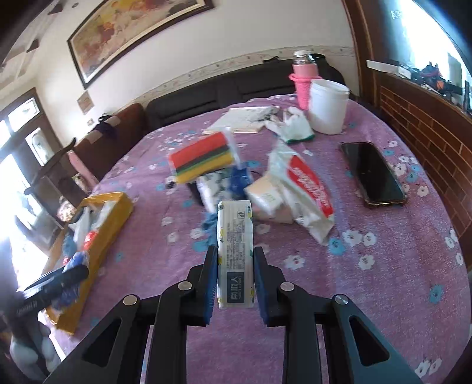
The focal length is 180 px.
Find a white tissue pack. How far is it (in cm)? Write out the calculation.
Pixel: (235, 254)
Opposite edges: (218, 254), (252, 253)
Size in the image = √((252 − 218)² + (254 − 253)²) = 34 px
True size ≈ 2.1 cm
Distance = focal length × true size ÷ size in the image = 180 × 2.1 ÷ 34 = 11.1 cm
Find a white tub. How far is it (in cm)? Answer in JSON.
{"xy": [329, 106], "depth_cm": 28.3}
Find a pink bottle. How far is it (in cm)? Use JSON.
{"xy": [304, 78], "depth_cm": 37.4}
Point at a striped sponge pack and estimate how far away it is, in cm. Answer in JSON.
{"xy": [203, 161], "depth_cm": 22.4}
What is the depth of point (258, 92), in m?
1.25
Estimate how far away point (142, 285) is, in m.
0.21
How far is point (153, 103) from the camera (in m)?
1.50
